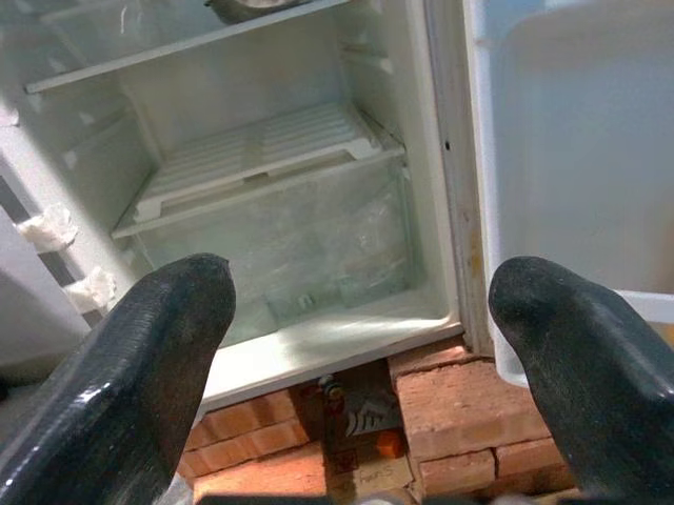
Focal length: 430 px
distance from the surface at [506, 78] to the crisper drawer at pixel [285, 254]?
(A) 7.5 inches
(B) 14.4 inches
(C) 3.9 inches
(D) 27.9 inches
B

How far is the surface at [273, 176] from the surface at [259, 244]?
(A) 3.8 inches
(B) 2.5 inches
A

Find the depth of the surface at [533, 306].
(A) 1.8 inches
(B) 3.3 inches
B

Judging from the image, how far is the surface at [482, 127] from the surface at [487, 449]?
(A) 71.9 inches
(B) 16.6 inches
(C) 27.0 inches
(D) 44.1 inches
B

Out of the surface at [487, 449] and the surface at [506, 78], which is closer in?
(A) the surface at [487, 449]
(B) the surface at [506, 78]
B

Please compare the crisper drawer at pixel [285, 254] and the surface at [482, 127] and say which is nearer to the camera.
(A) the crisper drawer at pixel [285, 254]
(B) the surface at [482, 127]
B

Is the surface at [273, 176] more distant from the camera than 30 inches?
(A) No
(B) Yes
A

